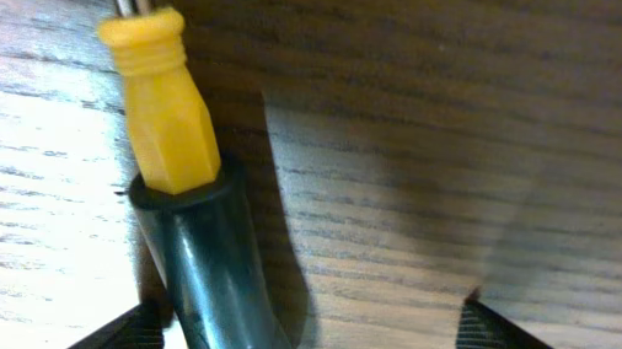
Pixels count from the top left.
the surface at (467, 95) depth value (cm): 6.5
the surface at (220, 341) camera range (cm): 7.0
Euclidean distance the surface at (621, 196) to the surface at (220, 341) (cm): 8.0
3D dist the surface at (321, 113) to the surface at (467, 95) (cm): 2.4
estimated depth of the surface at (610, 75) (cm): 6.3
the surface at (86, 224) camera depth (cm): 8.0
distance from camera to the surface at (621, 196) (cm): 7.6
